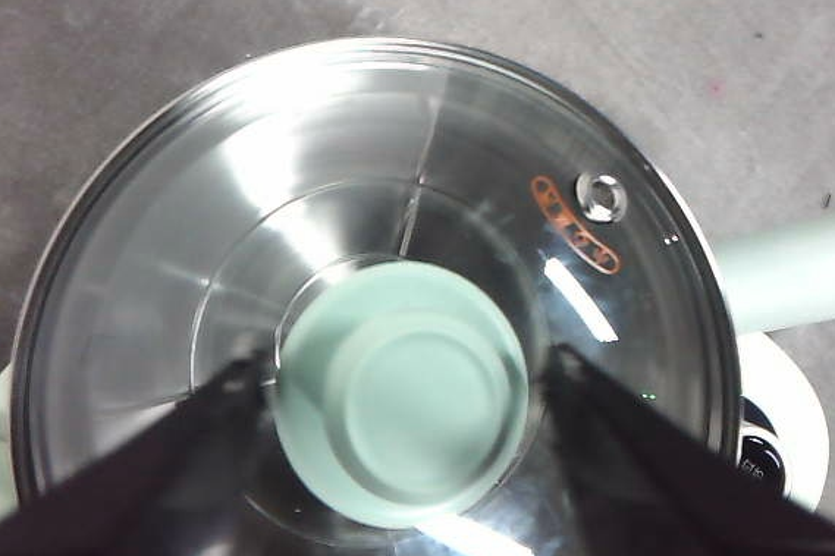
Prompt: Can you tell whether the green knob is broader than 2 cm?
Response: Yes

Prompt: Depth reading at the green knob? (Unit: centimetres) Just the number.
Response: 10.5

